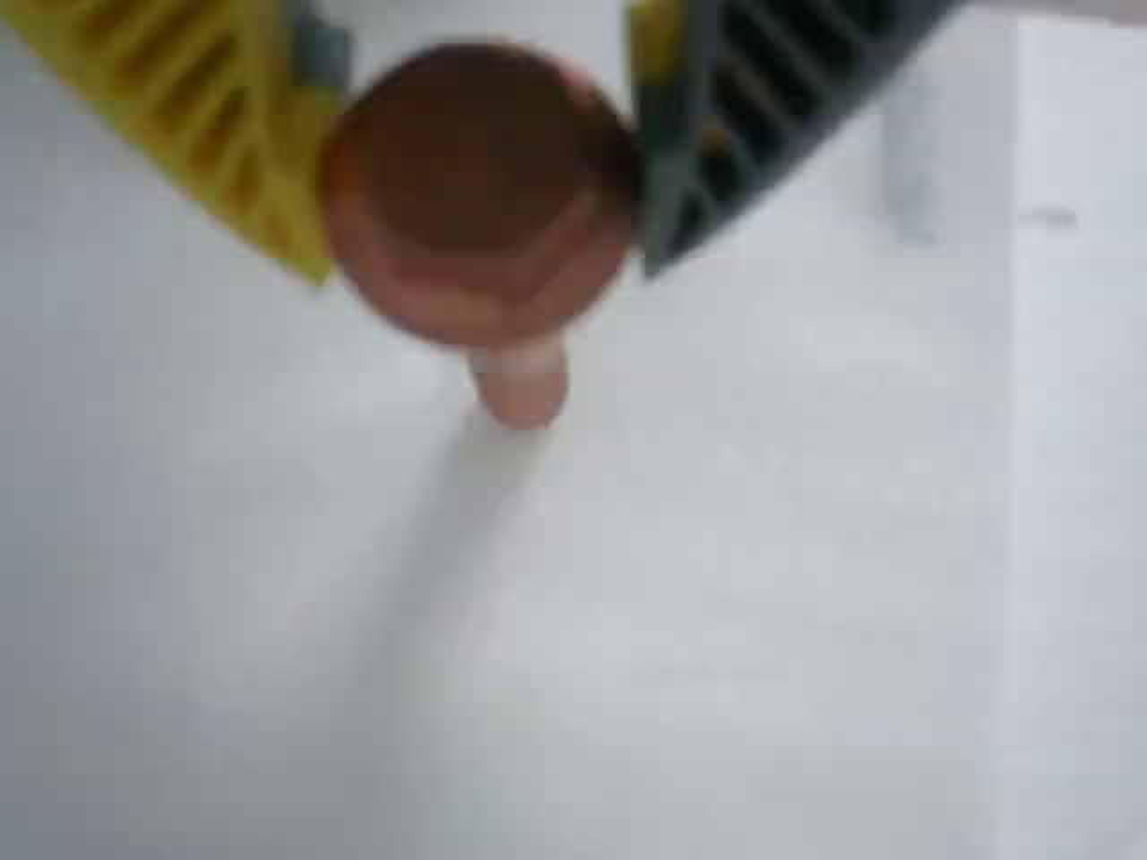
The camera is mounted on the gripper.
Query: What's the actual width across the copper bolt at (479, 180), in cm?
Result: about 3.2 cm
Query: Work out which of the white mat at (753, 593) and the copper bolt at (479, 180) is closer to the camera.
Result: the copper bolt
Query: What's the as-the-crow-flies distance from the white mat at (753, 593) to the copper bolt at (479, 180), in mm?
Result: about 148 mm
